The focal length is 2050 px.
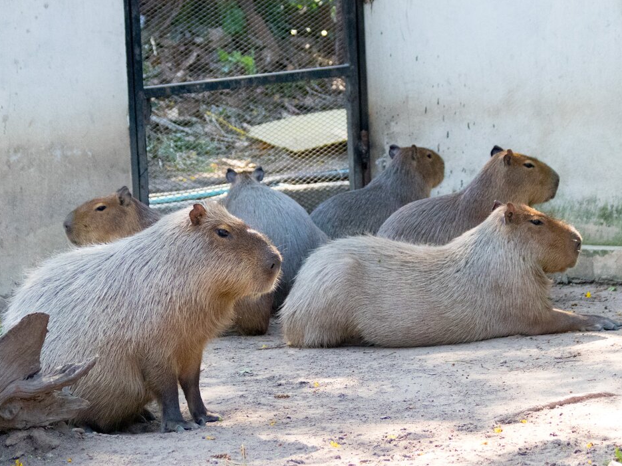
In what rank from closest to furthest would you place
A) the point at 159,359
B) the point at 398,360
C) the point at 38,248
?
the point at 159,359
the point at 398,360
the point at 38,248

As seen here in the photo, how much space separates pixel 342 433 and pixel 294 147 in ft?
27.9

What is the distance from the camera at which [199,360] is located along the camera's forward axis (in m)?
9.20

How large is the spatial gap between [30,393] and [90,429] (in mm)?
1071

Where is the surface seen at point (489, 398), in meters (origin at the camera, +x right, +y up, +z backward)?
(0.80, -0.75, -9.21)

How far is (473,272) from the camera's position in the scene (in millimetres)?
11998

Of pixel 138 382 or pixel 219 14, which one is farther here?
pixel 219 14

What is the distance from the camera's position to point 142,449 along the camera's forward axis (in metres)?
8.18

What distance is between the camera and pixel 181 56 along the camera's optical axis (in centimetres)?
1663

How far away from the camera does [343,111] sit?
1709 centimetres

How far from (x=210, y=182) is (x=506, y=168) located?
3054 mm

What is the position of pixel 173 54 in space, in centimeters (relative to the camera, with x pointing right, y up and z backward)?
(-110, 143, -1650)

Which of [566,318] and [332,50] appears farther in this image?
[332,50]

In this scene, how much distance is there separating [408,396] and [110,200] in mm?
4710

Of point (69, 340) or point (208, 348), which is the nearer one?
point (69, 340)

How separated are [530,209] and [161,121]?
4.89 meters

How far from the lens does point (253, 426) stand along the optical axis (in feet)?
29.1

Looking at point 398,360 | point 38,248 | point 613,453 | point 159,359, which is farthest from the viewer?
point 38,248

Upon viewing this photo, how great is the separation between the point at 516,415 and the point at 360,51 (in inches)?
339

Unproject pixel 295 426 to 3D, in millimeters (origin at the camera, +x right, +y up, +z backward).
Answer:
(-66, -833, -8812)

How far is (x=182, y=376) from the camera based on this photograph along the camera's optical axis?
9.10 meters

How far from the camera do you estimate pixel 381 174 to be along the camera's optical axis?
16.0m

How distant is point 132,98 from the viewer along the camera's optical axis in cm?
1507
